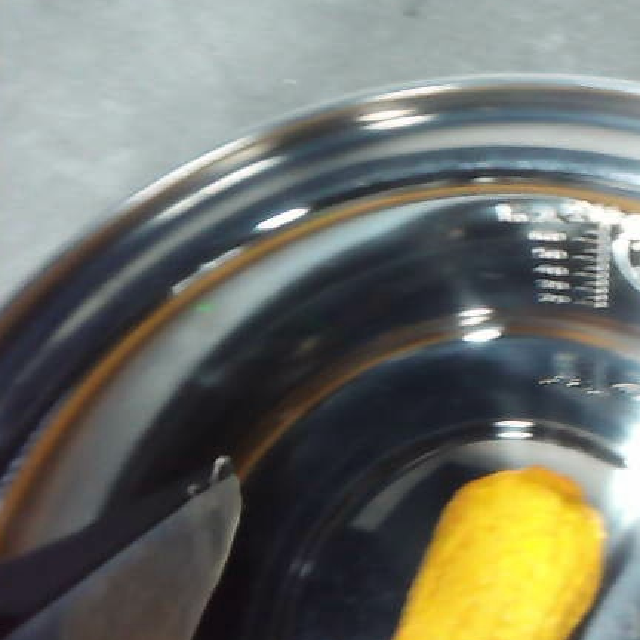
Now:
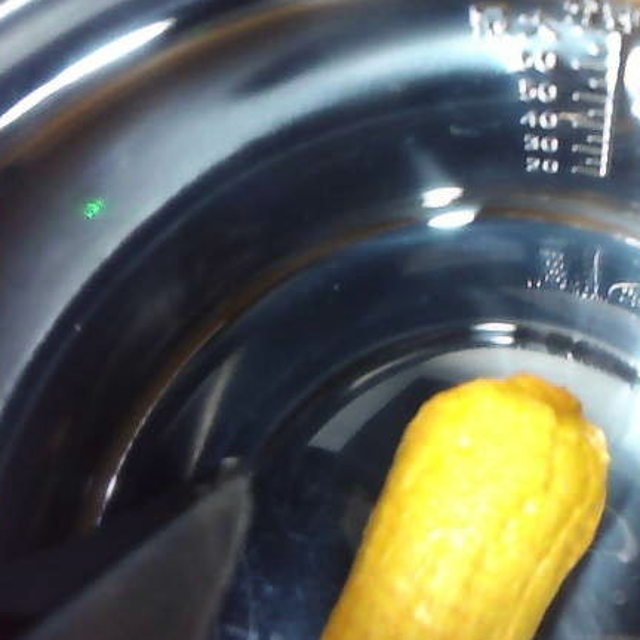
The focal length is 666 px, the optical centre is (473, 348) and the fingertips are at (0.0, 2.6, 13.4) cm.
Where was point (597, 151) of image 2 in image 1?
[593, 291]
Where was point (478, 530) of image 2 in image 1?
[500, 592]
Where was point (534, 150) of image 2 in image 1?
[545, 288]
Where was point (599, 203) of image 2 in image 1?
[599, 324]
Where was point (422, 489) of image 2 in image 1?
[457, 559]
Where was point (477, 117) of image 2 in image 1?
[502, 266]
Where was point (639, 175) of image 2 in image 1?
[628, 308]
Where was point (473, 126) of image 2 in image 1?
[499, 272]
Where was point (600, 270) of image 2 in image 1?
[601, 376]
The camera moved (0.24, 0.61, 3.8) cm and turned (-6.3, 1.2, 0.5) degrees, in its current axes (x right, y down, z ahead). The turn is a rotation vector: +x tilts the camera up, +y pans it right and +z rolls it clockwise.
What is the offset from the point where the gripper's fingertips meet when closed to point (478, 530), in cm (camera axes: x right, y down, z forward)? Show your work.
In image 1: (500, 592)
Lens distortion: small, but the point shifts too little to triangulate reliably
Depth by eye ~ 11.2 cm
Right of the camera = (x - centre x) * depth / focal length = (478 - 473) * 11.2 / 666 = 0.1 cm
Down from the camera = (y - centre y) * depth / focal length = (530 - 348) * 11.2 / 666 = 3.1 cm
From the fingertips = (right, down, depth) - fingertips = (0.1, 3.1, 11.2) - (0.0, 2.6, 13.4) = (0.1, 0.5, -2.2) cm
Between the fingers? yes
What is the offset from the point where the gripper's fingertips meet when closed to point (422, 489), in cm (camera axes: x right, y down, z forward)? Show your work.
In image 1: (457, 559)
Lens distortion: small
Without the rotation = (457, 559) rotated by (6.3, -1.2, -0.5) degrees = (445, 481)
Parallax in x = 445 - 422 = 23 px
Pixels from centre = 445 - 473 = -28 px
Depth = (focal length * move right - pixels from centre * move ahead) / parallax = (666 * 0.24 - (-28) * 3.8) / 23 = (159.84 - (-106.4)) / 23 = 266.24 / 23 = 11.6 cm
Right of the camera = (x - centre x) * depth / focal length = (422 - 473) * 11.6 / 666 = -0.9 cm
Down from the camera = (y - centre y) * depth / focal length = (489 - 348) * 11.6 / 666 = 2.5 cm
From the fingertips = (right, down, depth) - fingertips = (-0.9, 2.5, 11.6) - (0.0, 2.6, 13.4) = (-0.9, -0.1, -1.8) cm
Between the fingers? yes
